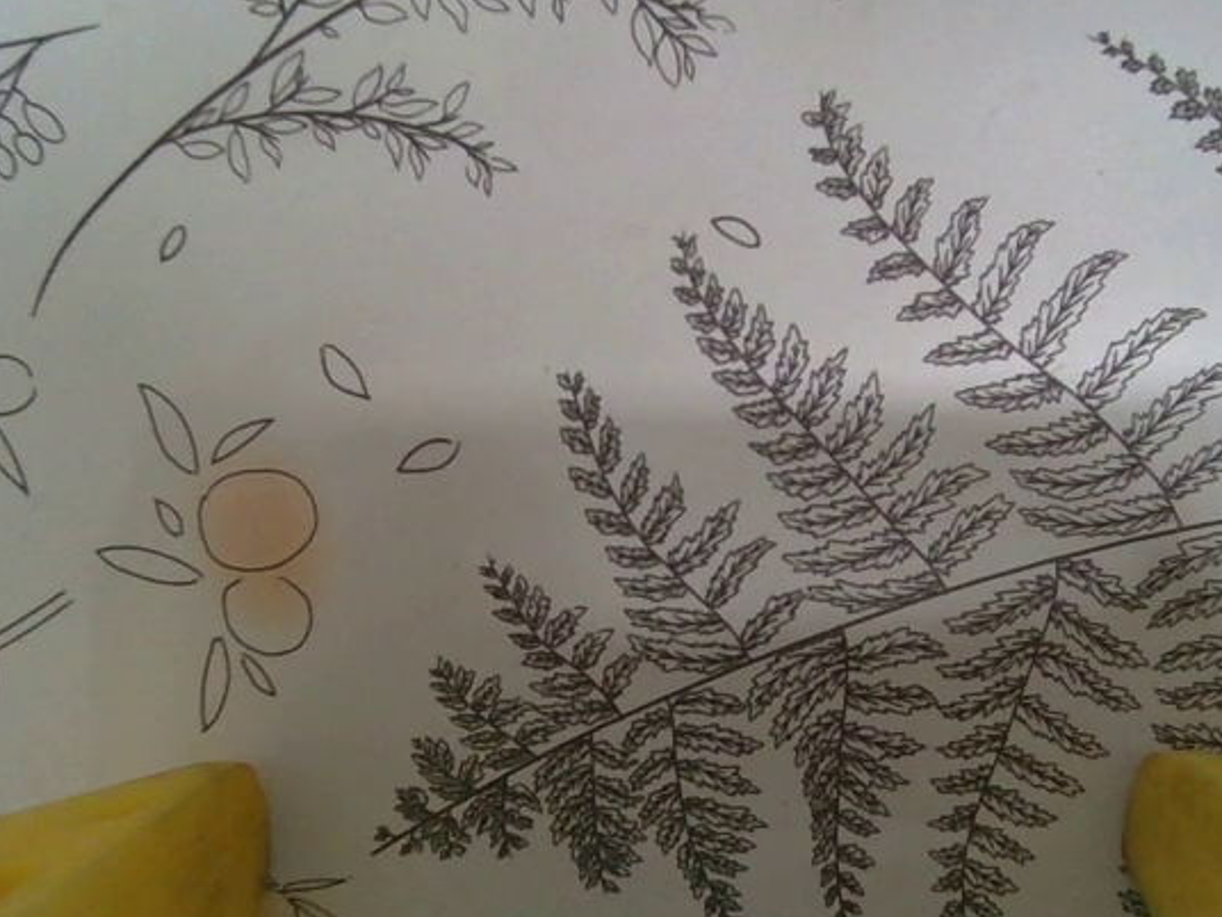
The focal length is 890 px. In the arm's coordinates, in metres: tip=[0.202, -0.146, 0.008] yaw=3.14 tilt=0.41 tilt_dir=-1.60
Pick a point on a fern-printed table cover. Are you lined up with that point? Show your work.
Fern-printed table cover: at (687, 411)
Going straight down, the gripper lands at: (708, 794)
Error right in the image: about -0.002 m
Error up in the image: about 0.040 m
Image right, in the arm's axes = (cos(yaw), sin(yaw)) = (cos(3.14), sin(3.14)) = (-1.000, 0.002)
Image up, in the arm's axes = (-sin(yaw), cos(yaw)) = (-0.002, -1.000)
Move = error right * image right + error up * image up = -0.002 * (-1.000, 0.002) + 0.040 * (-0.002, -1.000) = (0.002, -0.040) m
Goal = tip + move = (0.202, -0.146) + (0.002, -0.040) = (0.204, -0.186) m
Distance to move = sqrt(0.002^2 + (-0.040)^2) = 0.040 m
Lined up (within 0.02 m)? 0.040 >= 0.02, so no
